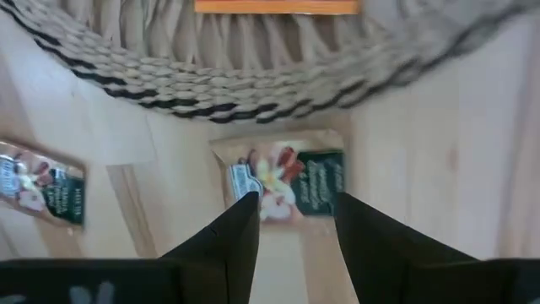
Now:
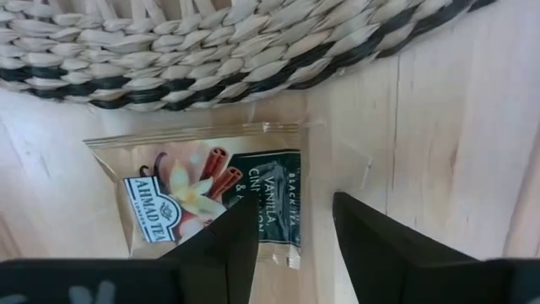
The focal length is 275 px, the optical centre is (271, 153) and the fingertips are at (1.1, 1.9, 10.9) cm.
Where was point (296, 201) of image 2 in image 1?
[341, 186]
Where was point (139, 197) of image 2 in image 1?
[237, 178]
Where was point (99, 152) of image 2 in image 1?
[216, 148]
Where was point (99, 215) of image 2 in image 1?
[208, 191]
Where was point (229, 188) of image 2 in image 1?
[295, 175]
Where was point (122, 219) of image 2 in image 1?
[224, 194]
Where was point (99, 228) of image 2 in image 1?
[208, 200]
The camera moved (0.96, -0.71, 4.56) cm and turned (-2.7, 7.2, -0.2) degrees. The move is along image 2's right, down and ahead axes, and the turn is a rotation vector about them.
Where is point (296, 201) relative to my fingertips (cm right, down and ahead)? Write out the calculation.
In image 1: (341, 186)
Lens distortion: small
With the camera's turn undone = (341, 186) rotated by (2.7, -7.2, 0.2) degrees = (305, 172)
Disparity in y = 172 - 201 = -29 px
Pixels from centre = 172 - 153 = 19 px
Depth = (focal length * move down - pixels from centre * move ahead) / disparity = (275 * (-0.71) - 19 * 4.56) / (-29) = (-195.25 - 86.64) / (-29) = -281.89 / (-29) = 9.7 cm
Right of the camera = (x - centre x) * depth / focal length = (296 - 271) * 9.7 / 275 = 0.9 cm
Down from the camera = (y - centre y) * depth / focal length = (201 - 153) * 9.7 / 275 = 1.7 cm
Offset = (right, down, depth) - fingertips = (0.9, 1.7, 9.7) - (1.1, 1.9, 10.9) = (-0.2, -0.2, -1.2) cm
If I closed now, would that point be between the fingertips? yes
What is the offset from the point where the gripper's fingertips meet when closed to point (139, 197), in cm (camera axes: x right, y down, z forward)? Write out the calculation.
In image 1: (237, 178)
Lens distortion: small
With the camera's turn undone = (237, 178) rotated by (2.7, -7.2, 0.2) degrees = (201, 165)
Disparity in x = 201 - 139 = 62 px
Pixels from centre = 201 - 271 = -70 px
Depth = (focal length * move right - pixels from centre * move ahead) / disparity = (275 * 0.96 - (-70) * 4.56) / 62 = (264 - (-319.2)) / 62 = 583.2 / 62 = 9.4 cm
Right of the camera = (x - centre x) * depth / focal length = (139 - 271) * 9.4 / 275 = -4.5 cm
Down from the camera = (y - centre y) * depth / focal length = (197 - 153) * 9.4 / 275 = 1.5 cm
Offset = (right, down, depth) - fingertips = (-4.5, 1.5, 9.4) - (1.1, 1.9, 10.9) = (-5.6, -0.4, -1.5) cm
If I closed now, would that point be between the fingertips? no
